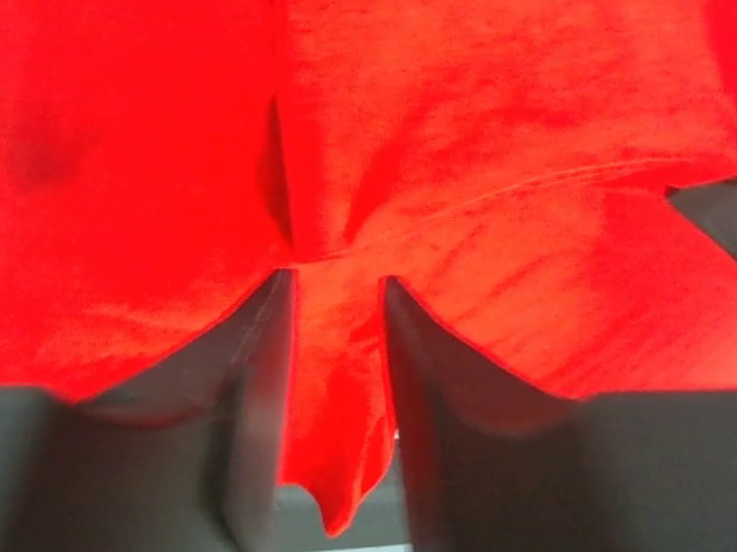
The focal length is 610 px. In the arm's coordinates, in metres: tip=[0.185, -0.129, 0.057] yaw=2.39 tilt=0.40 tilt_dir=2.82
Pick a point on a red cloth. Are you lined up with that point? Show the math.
Red cloth: pixel (166, 67)
Spot straight below the gripper: (294, 207)
Error right in the image ≈ -0.027 m
Error up in the image ≈ 0.046 m
Image right, in the arm's axes = (cos(yaw), sin(yaw)) = (cos(2.39), sin(2.39)) = (-0.731, 0.683)
Image up, in the arm's axes = (-sin(yaw), cos(yaw)) = (-0.683, -0.731)
Move = error right × image right + error up × image up = -0.027 × (-0.731, 0.683) + 0.046 × (-0.683, -0.731) = (-0.012, -0.052) m
Target = tip + move = (0.185, -0.129) + (-0.012, -0.052) = (0.173, -0.181) m
Distance to move = √((-0.012)² + (-0.052)²) = 0.053 m
Lined up (within 0.02 m)? 0.053 ≥ 0.02, so no
